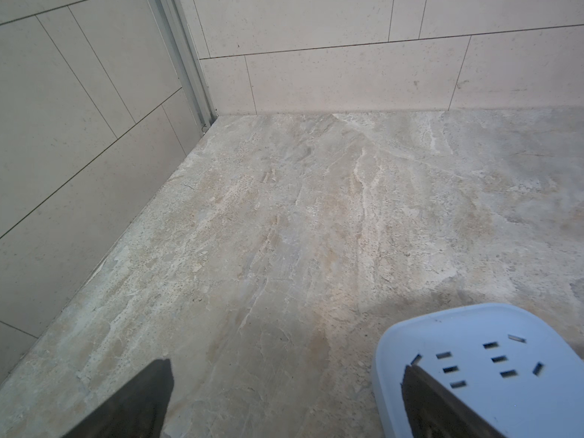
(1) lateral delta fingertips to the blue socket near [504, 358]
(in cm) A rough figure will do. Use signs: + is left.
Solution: -11
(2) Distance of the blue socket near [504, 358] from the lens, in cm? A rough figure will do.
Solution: 13
